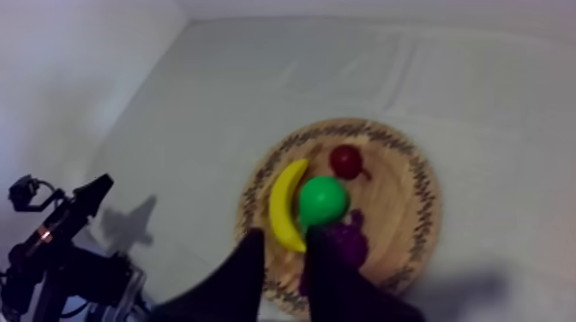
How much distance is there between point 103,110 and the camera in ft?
2.73

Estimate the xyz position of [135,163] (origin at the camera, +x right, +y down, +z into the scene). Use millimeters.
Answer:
(-378, 4, 710)

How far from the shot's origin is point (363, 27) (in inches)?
24.09

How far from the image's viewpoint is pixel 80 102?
770mm

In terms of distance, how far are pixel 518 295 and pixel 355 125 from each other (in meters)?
0.34

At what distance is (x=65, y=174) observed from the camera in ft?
2.61

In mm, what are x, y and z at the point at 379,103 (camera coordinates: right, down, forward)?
(130, -95, 517)

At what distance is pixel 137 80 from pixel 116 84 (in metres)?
0.07

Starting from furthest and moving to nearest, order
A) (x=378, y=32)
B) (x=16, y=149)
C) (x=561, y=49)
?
(x=16, y=149) > (x=378, y=32) > (x=561, y=49)

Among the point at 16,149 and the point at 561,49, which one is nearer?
the point at 561,49

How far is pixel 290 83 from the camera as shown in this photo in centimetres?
61.6

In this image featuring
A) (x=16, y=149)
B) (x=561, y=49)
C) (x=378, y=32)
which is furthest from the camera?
(x=16, y=149)

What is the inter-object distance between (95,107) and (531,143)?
1.01 metres

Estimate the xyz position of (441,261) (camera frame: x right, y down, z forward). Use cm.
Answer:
(17.9, 12.4, 37.6)

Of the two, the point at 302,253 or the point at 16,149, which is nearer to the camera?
the point at 302,253

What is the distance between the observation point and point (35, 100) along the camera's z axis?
663mm

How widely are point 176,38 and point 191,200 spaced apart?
58.4 cm

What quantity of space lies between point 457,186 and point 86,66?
90.8cm

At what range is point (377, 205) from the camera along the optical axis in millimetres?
443

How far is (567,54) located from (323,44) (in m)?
0.47

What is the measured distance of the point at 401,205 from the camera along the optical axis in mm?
427

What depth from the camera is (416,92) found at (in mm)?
500

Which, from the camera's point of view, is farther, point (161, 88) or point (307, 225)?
point (161, 88)
